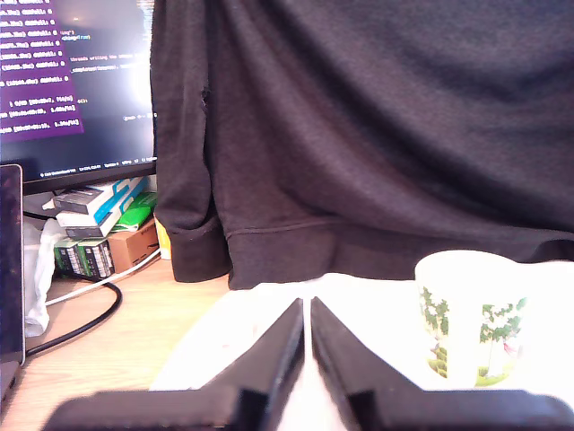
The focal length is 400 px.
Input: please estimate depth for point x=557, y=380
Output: 0.305 m
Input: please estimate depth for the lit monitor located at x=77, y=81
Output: 0.498 m
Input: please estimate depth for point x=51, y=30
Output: 0.474 m
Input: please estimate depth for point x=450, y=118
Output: 0.398 m
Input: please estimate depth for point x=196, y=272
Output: 0.518 m
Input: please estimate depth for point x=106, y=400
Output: 0.057 m
